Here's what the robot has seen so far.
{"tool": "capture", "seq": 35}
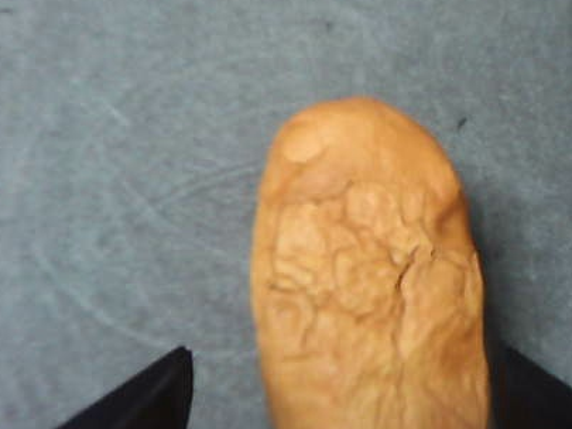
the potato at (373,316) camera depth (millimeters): 121
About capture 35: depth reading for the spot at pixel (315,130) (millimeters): 135
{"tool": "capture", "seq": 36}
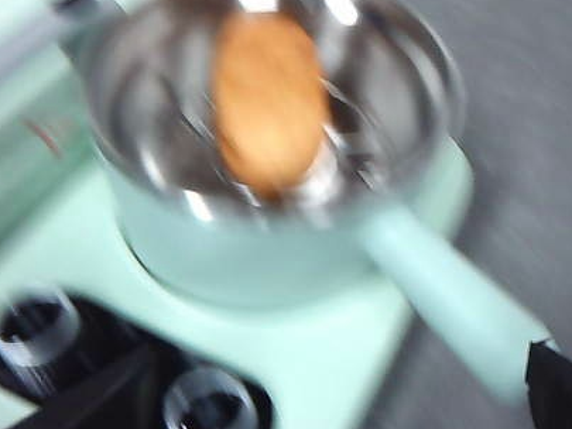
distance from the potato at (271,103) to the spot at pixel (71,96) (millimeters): 117
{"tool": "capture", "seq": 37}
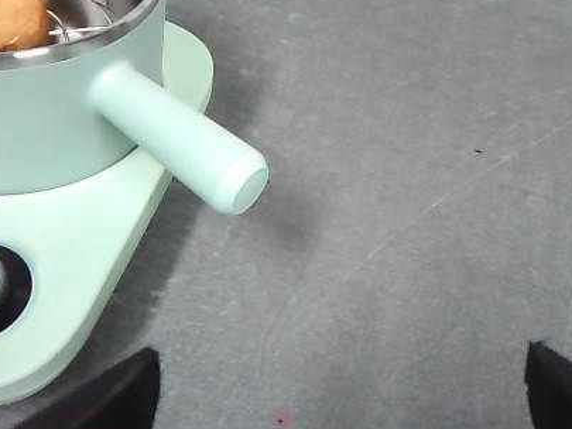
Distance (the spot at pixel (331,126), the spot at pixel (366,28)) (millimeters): 129
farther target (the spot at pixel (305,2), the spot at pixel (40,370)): spot at pixel (305,2)
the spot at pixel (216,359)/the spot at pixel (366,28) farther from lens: spot at pixel (366,28)
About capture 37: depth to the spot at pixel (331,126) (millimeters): 468
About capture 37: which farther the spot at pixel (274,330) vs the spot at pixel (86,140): spot at pixel (274,330)
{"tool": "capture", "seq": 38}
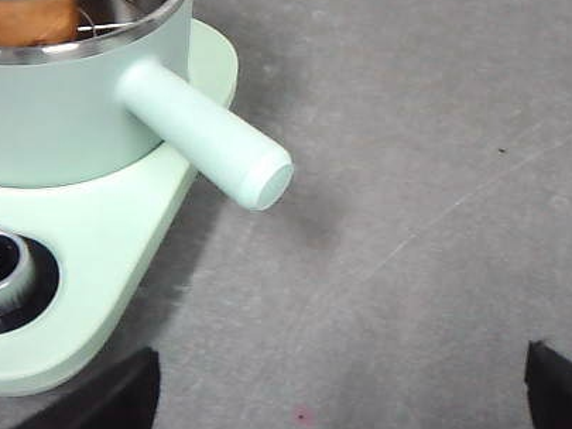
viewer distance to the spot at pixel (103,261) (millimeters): 306
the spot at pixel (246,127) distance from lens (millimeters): 280
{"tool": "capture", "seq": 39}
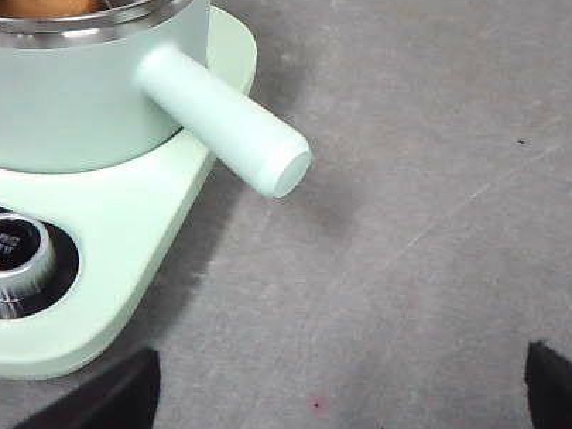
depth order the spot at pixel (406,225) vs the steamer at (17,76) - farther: spot at pixel (406,225)
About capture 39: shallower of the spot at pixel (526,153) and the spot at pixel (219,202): spot at pixel (219,202)
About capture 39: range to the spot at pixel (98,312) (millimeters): 286
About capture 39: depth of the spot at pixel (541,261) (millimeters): 403
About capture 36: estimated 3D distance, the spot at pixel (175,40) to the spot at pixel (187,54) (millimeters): 9
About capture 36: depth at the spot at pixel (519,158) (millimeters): 433
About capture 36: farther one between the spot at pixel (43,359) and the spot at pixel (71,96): spot at pixel (71,96)
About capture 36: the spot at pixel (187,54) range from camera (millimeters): 309
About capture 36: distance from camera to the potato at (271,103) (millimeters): 265
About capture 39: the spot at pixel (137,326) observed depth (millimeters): 344
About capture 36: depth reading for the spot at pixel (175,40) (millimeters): 303
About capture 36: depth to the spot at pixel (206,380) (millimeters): 263
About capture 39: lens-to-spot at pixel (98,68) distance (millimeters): 279
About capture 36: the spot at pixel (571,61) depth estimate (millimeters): 494
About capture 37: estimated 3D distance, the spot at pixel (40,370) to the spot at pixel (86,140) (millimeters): 107
